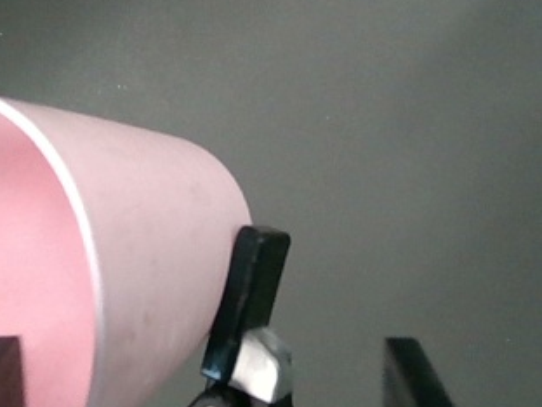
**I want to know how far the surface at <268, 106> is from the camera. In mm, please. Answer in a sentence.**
Along the camera's viewing axis, the surface at <268, 106> is 485 millimeters out.

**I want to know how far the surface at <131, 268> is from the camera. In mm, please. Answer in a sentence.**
Along the camera's viewing axis, the surface at <131, 268> is 133 millimeters out.

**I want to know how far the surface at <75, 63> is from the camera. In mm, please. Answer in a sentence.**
Along the camera's viewing axis, the surface at <75, 63> is 495 millimeters out.

